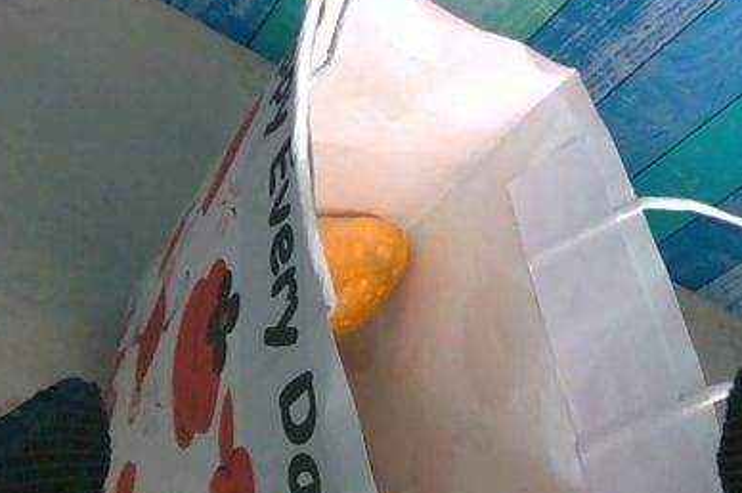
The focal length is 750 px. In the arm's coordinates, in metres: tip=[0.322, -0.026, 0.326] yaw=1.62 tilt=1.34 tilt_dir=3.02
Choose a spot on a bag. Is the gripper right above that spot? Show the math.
Bag: pixel (534, 421)
Going straight down, the gripper lands: below the picture
Offset right in the picture ≈ 0.140 m
Offset up in the picture ≈ 0.088 m
Picture right, in the arm's axes = (cos(yaw), sin(yaw)) = (cos(1.62), sin(1.62)) = (-0.049, 0.999)
Picture up, in the arm's axes = (-sin(yaw), cos(yaw)) = (-0.999, -0.049)
Move = offset right · picture right + offset up · picture up = 0.140 · (-0.049, 0.999) + 0.088 · (-0.999, -0.049) = (-0.095, 0.136) m
New position = tip + move = (0.322, -0.026) + (-0.095, 0.136) = (0.227, 0.110) m
Length of the move = √((-0.095)² + 0.136²) = 0.166 m
Lined up (within 0.02 m)? 0.166 ≥ 0.02, so no
